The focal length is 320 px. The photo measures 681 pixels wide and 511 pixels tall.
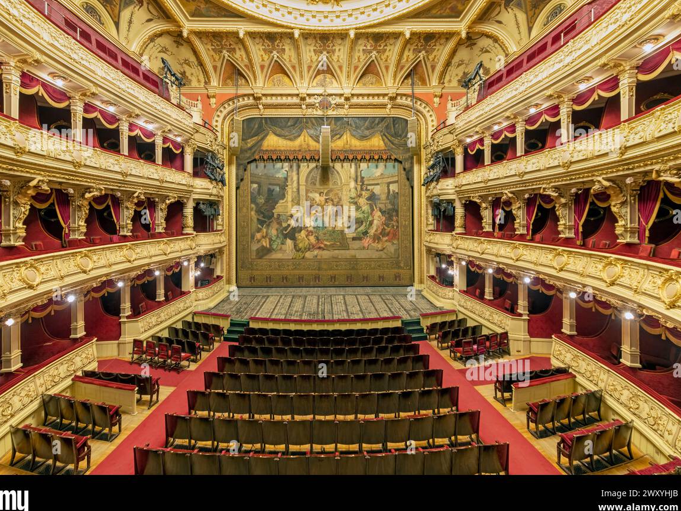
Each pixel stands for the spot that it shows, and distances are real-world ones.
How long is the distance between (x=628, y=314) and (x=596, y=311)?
4.43 meters

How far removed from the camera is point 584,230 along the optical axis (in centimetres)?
1114

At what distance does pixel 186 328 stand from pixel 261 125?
42.7ft

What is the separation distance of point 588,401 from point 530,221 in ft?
23.0

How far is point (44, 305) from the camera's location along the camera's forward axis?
9202 mm

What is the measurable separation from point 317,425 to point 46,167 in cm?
927

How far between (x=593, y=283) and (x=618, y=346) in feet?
10.4

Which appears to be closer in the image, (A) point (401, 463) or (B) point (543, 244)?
(A) point (401, 463)

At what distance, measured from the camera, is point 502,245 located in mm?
12339

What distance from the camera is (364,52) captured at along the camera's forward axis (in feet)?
59.7

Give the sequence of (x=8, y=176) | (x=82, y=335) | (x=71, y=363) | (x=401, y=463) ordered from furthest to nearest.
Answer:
(x=82, y=335) → (x=71, y=363) → (x=8, y=176) → (x=401, y=463)

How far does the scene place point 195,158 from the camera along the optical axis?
16.9 m

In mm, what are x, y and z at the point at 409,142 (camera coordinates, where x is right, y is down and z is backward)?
(3777, -6308, -17626)

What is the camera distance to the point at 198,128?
15900mm

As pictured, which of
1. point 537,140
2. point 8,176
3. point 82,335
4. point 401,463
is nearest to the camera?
point 401,463

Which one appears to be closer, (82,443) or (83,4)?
(82,443)

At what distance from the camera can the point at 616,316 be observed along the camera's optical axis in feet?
32.0

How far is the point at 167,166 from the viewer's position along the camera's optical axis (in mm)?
14491

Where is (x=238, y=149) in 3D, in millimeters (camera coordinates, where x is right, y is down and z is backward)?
(-5961, -6184, -17806)

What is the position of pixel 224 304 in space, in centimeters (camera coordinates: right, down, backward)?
(-641, 268, -1714)

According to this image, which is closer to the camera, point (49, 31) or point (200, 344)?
point (49, 31)

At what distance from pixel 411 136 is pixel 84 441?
17479 mm

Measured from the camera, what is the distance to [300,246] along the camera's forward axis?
20338mm
